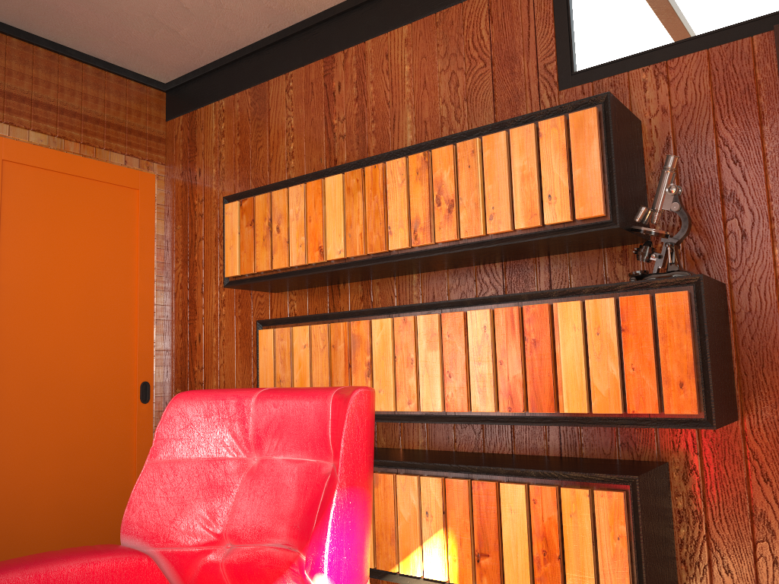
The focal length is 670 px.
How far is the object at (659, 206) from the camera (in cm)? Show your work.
Edges: (667, 154), (662, 278)
Actual span: about 34.5 cm
Span in pixels = sqrt((667 - 662)^2 + (278 - 154)^2) = 124 px
Distance from the camera = focal length * actual span / span in pixels = 670 * 34.5 / 124 = 186.4 cm
